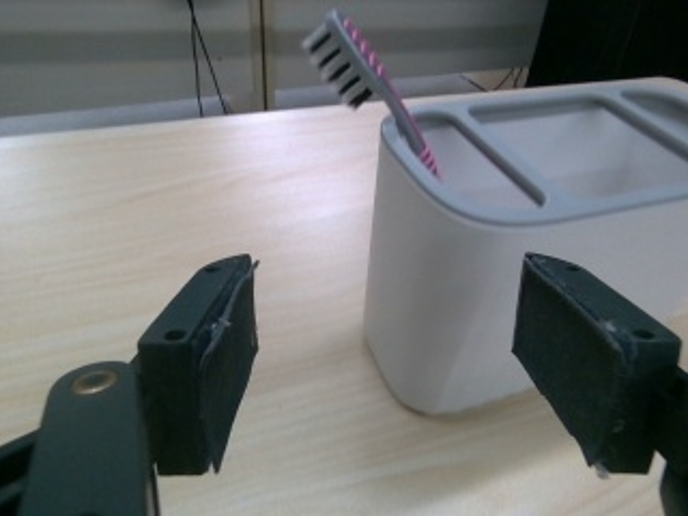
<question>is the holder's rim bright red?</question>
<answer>no, the rim is grey, not bright red.</answer>
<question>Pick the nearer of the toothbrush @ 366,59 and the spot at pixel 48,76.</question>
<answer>the toothbrush @ 366,59</answer>
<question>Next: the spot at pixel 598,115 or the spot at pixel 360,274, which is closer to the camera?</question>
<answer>the spot at pixel 598,115</answer>
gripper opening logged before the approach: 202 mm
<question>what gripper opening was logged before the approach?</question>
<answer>202 mm</answer>
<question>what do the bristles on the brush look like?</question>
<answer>they have alternating dark and pale bands.</answer>
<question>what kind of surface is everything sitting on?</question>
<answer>it's a light tabletop with a pale wood look.</answer>
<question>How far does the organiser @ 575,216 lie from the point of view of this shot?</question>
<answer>about 0.4 ft</answer>
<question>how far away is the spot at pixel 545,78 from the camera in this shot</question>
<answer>about 4.6 ft</answer>
